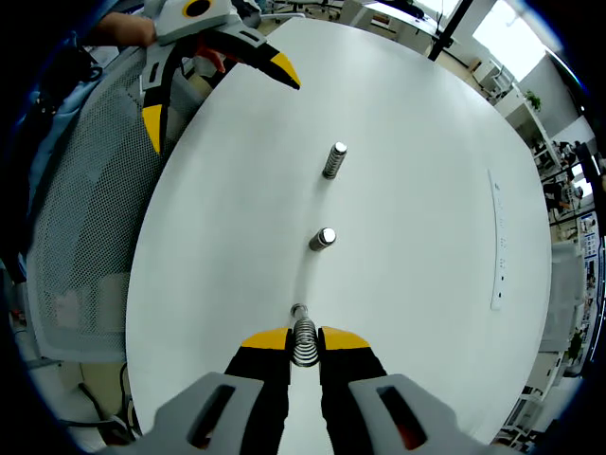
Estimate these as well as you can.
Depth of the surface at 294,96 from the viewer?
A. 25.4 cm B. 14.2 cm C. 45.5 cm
A
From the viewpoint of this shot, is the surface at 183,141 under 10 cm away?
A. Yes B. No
B
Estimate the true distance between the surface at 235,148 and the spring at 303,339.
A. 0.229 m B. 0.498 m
A
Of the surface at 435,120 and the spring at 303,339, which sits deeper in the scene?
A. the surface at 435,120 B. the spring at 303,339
A
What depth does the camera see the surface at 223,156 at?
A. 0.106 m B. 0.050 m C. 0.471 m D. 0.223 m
D
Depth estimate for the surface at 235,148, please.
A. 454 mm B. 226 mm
B
